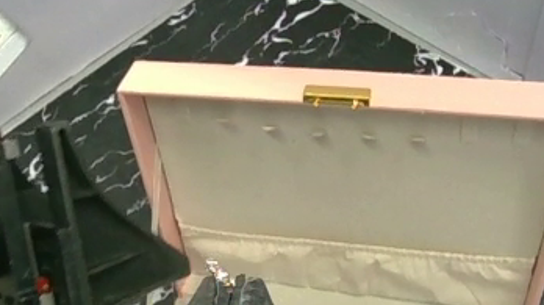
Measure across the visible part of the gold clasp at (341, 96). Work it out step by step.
Physical size ≈ 3.1 cm
Opposite edges: (303, 94), (369, 99)
Size in the image = √((369 − 303)² + (99 − 94)²) = 66 px
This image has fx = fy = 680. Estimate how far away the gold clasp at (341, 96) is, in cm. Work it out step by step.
Distance from the camera = focal length × physical size / size in the image = 680 × 3.1 / 66 = 31.9 cm
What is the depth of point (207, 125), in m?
0.37
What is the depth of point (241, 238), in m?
0.43
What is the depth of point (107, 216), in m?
0.35
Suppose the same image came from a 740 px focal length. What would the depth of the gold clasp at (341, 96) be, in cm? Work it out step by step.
Distance from the camera = focal length × physical size / size in the image = 740 × 3.1 / 66 = 34.8 cm
